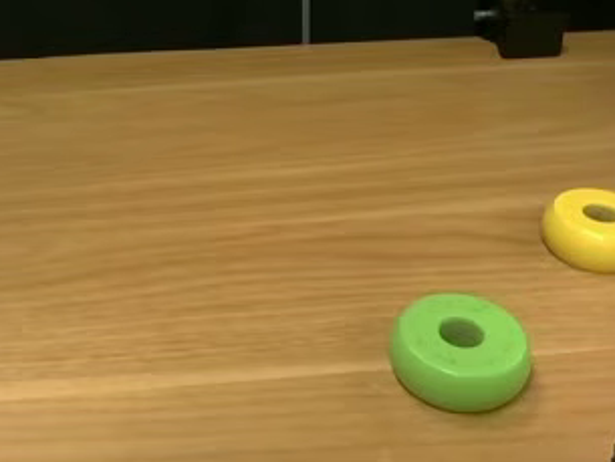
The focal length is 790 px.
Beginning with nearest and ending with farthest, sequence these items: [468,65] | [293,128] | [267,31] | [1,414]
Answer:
[1,414], [293,128], [468,65], [267,31]

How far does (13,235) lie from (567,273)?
0.268 meters

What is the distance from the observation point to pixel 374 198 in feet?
1.399

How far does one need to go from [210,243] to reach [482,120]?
0.704 ft

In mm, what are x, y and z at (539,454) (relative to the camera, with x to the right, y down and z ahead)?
(80, 77, 288)

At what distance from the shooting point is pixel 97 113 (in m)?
0.503

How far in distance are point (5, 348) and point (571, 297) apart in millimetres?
245

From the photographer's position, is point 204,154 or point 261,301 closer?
point 261,301

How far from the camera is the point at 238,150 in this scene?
18.43 inches

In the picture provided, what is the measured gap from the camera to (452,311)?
32.1cm

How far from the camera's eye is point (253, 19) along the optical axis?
680mm

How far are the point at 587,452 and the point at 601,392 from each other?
0.108 ft

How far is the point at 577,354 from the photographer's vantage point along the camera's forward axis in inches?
13.13

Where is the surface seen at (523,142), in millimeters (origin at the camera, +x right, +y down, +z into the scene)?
(128, -54, 485)

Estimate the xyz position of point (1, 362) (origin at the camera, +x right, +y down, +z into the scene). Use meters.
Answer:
(-0.124, 0.053, 0.311)

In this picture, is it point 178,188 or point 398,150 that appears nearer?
point 178,188

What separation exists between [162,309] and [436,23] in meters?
0.463

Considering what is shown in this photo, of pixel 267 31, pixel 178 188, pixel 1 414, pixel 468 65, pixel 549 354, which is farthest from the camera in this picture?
pixel 267 31

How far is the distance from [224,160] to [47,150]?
0.109 meters

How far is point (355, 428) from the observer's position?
0.294 meters

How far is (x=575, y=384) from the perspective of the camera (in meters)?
0.319

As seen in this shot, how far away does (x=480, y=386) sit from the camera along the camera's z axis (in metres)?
0.294

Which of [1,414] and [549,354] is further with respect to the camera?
[549,354]
